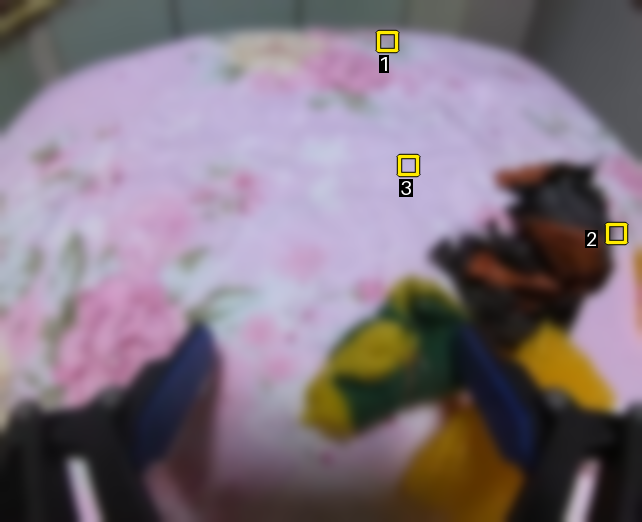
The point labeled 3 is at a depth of 0.202 meters.
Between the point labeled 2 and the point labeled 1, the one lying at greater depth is the point labeled 1.
